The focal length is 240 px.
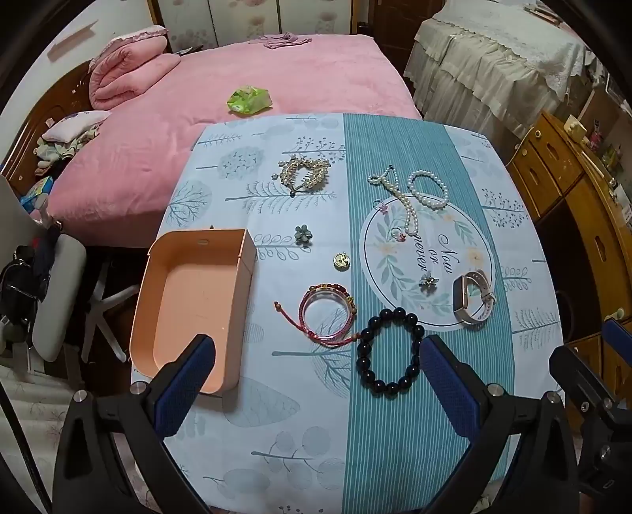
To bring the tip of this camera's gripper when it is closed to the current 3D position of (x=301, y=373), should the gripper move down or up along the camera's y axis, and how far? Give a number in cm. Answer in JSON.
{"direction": "down", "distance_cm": 7.7}

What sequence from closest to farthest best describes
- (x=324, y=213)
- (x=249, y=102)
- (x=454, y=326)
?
(x=454, y=326)
(x=324, y=213)
(x=249, y=102)

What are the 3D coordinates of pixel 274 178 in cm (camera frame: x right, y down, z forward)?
(-6.2, -13.8, 35.0)

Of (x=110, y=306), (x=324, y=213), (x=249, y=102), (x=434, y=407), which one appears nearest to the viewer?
(x=434, y=407)

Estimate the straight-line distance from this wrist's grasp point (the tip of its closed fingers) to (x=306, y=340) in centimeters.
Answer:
13.3

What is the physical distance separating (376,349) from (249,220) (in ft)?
0.762

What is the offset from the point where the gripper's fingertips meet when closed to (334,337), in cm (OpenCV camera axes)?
(2.2, 4.0, 12.6)

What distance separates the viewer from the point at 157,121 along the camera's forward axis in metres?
0.715

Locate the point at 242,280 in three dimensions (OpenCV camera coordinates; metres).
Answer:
(-0.078, 0.014, 0.256)

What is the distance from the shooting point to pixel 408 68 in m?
1.612

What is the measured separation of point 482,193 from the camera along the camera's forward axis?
34.0 cm

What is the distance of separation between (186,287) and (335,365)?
0.676 ft

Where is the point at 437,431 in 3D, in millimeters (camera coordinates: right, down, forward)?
(140, 185, 204)

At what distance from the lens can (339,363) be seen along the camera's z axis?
245 millimetres

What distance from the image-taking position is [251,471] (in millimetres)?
193

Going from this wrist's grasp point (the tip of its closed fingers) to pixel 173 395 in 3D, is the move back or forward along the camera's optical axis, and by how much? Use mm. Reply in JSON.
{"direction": "back", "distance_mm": 65}

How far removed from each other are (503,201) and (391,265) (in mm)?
282

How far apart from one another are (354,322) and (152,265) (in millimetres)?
256

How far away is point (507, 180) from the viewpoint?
0.358 meters

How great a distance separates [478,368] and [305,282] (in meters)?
0.242

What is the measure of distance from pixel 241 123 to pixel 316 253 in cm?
34.9

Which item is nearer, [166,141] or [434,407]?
[434,407]

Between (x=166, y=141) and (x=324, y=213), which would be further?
(x=166, y=141)

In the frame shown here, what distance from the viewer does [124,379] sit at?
786 millimetres

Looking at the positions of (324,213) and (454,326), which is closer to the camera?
(454,326)

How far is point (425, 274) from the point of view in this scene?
0.926 feet

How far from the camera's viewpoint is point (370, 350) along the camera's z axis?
0.244m
